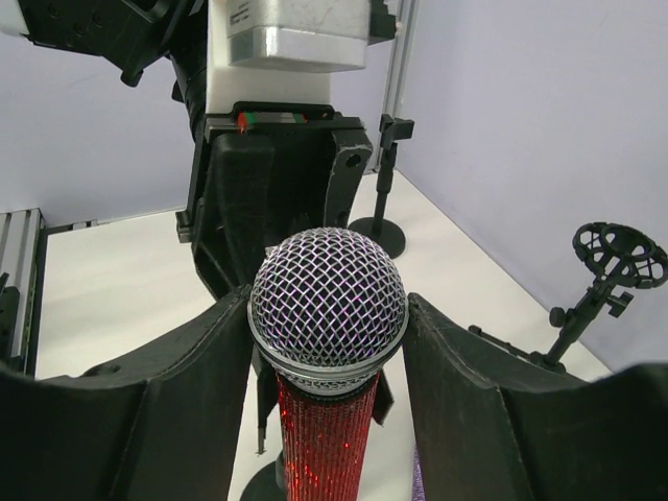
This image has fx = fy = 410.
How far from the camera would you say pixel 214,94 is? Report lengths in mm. 167
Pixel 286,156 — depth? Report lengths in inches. 7.5
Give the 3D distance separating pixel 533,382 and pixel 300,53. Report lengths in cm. 11.7
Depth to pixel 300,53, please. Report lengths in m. 0.133
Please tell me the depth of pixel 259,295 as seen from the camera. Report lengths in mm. 121
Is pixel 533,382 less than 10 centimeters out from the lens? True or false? true
